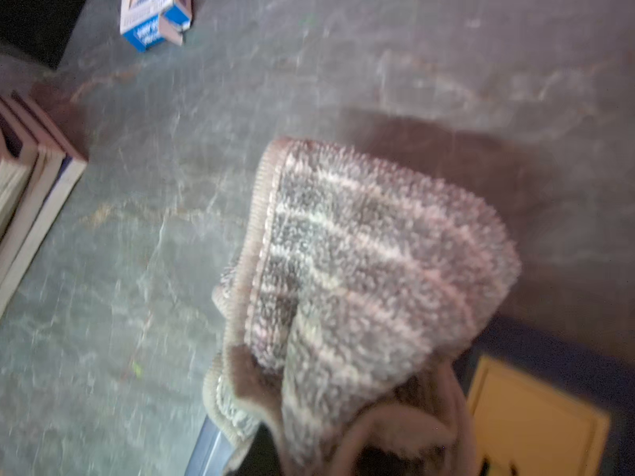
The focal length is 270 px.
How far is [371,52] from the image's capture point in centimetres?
12.7

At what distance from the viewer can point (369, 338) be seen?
57mm

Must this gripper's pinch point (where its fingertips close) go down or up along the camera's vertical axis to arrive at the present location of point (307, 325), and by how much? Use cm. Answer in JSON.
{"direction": "up", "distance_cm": 3.0}

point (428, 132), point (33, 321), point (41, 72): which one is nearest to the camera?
point (428, 132)

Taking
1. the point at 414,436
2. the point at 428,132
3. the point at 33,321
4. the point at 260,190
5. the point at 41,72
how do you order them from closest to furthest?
the point at 414,436, the point at 260,190, the point at 428,132, the point at 33,321, the point at 41,72

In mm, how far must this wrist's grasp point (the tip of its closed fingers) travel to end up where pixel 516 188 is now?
98

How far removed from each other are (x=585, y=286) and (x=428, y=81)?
0.092 meters

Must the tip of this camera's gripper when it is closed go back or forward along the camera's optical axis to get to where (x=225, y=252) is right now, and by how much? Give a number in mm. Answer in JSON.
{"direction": "forward", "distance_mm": 44}

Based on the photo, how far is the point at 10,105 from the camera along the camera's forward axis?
0.216 metres

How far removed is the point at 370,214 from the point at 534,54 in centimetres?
9.9

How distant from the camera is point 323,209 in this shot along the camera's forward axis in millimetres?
73

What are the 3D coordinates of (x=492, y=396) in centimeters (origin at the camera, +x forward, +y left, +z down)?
(8.4, -5.4, 4.6)

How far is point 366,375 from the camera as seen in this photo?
56 mm

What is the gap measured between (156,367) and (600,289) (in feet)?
0.637

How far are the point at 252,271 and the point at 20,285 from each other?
0.243 meters

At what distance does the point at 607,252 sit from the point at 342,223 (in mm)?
89

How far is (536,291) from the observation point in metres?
0.092

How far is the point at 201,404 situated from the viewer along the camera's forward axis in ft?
0.431

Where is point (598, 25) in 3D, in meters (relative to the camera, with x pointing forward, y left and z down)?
(0.096, -0.102, -0.072)

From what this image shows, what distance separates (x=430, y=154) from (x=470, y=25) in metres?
0.055

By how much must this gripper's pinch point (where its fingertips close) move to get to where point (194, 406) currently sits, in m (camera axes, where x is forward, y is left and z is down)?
(0.037, 0.062, 0.028)

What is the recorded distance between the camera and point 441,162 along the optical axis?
0.108 metres

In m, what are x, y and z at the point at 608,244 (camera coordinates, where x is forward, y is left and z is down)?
(0.086, -0.094, 0.002)

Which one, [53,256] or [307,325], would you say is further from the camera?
[53,256]

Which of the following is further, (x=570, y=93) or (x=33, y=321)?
(x=33, y=321)

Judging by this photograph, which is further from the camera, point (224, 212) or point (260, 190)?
point (224, 212)

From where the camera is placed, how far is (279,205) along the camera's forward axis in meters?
0.078
